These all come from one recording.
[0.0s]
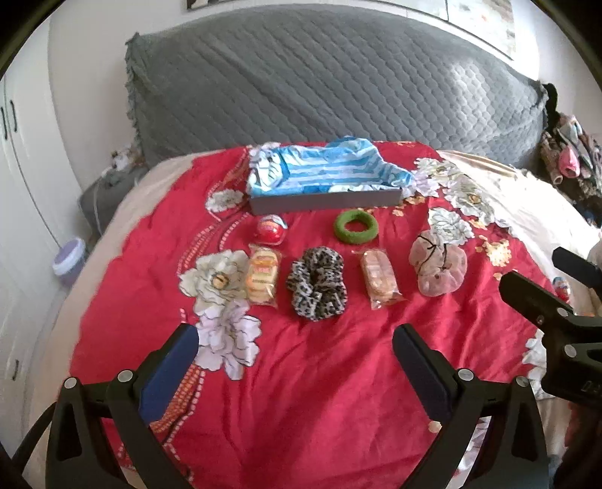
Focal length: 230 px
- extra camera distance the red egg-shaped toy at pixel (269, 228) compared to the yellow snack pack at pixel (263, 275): 5.8 centimetres
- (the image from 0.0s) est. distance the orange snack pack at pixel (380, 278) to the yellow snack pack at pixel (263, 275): 15.3 centimetres
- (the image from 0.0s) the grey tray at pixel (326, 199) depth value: 42.5 centimetres
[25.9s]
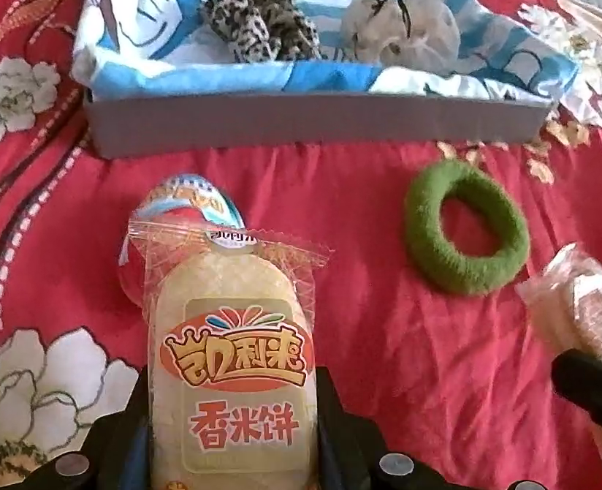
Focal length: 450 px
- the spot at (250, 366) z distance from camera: 9.4 centimetres
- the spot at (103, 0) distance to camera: 23.3 centimetres
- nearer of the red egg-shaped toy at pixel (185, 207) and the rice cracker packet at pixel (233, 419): the rice cracker packet
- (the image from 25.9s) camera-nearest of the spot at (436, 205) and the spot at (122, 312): the spot at (122, 312)
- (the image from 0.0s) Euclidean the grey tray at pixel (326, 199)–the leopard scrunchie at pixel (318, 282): 19.0 centimetres
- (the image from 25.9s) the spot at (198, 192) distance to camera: 17.8 centimetres
